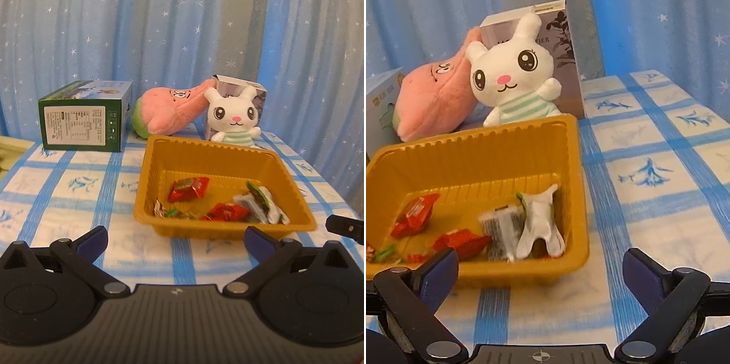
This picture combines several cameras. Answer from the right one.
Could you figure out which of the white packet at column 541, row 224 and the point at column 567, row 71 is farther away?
It would be the point at column 567, row 71.
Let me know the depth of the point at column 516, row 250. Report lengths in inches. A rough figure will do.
It's roughly 11 in from the lens.
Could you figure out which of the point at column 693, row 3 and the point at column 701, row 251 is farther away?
The more distant is the point at column 693, row 3.
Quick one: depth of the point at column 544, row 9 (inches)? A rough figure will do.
Somewhere near 18 in.
